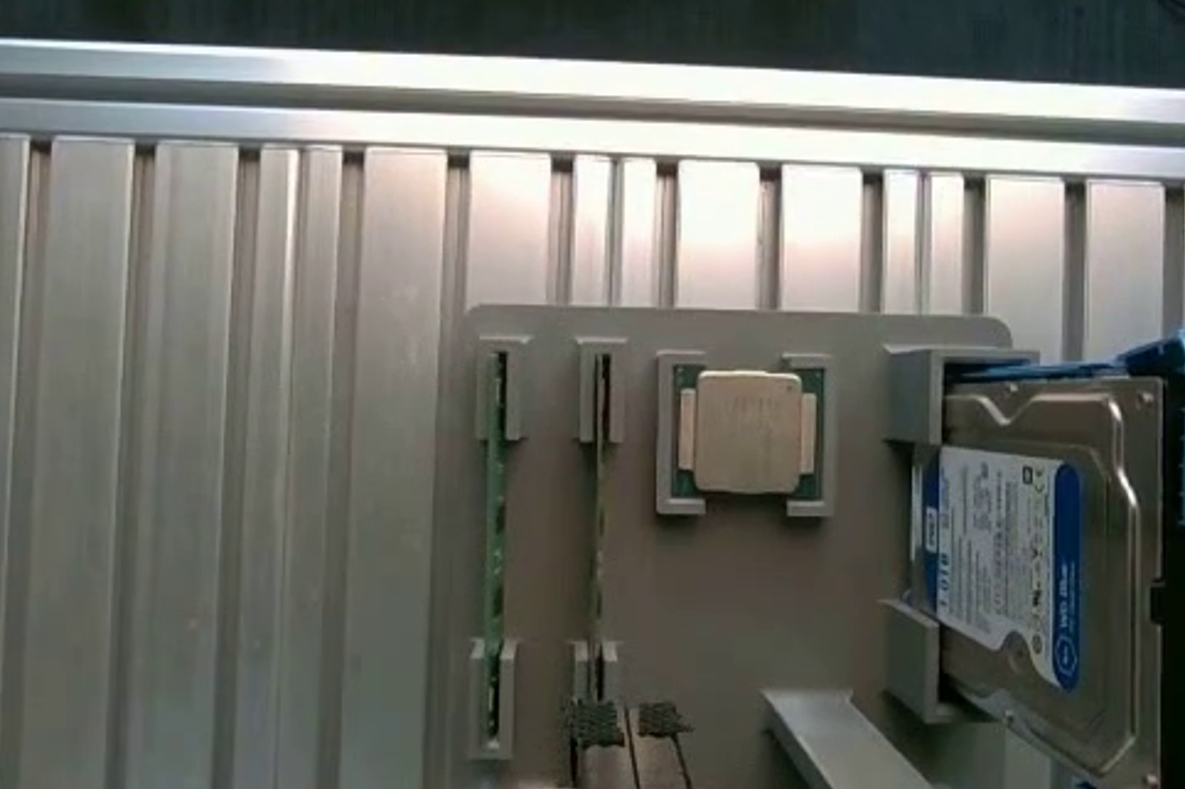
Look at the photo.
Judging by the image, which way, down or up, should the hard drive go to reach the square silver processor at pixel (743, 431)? up
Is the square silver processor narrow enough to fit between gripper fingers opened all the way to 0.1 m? yes
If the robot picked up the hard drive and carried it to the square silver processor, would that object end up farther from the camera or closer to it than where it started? farther
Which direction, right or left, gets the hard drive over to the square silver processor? left
